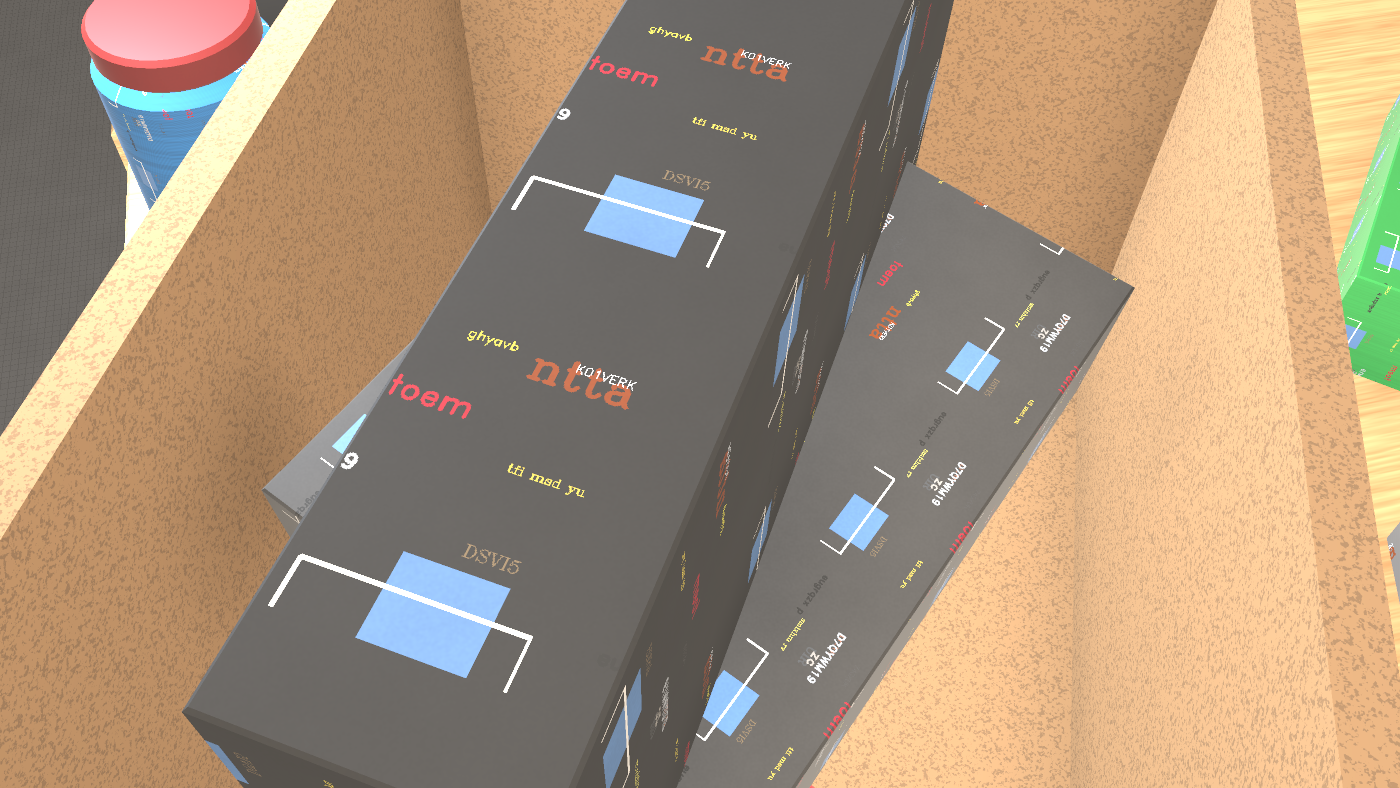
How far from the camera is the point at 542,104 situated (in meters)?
0.53

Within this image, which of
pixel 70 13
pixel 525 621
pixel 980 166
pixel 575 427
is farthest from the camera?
pixel 70 13

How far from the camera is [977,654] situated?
49.8 cm

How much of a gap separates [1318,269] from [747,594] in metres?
0.17

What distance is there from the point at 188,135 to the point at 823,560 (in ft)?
1.03

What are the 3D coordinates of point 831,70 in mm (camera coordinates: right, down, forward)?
(27, -66, 265)

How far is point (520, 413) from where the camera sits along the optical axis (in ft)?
0.70

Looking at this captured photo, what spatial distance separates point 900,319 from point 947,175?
159 millimetres

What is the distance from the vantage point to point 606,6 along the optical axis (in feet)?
1.60

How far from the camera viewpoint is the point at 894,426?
1.188ft

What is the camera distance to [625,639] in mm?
192

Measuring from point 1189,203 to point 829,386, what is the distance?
0.505 ft

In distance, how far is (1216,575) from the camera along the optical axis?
0.34 metres

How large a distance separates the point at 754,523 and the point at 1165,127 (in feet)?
0.90

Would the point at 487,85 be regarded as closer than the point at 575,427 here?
No

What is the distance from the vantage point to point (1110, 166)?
500mm

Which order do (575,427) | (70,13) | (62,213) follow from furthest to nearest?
(70,13), (62,213), (575,427)

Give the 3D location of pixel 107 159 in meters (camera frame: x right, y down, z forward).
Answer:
(-0.889, -0.352, 1.938)

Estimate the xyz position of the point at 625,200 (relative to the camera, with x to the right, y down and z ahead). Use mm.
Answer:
(-14, -36, 243)

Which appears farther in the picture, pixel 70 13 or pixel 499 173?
pixel 70 13

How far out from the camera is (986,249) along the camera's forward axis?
1.292 feet

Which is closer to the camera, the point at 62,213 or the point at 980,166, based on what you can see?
the point at 980,166

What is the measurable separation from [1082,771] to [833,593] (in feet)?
0.56
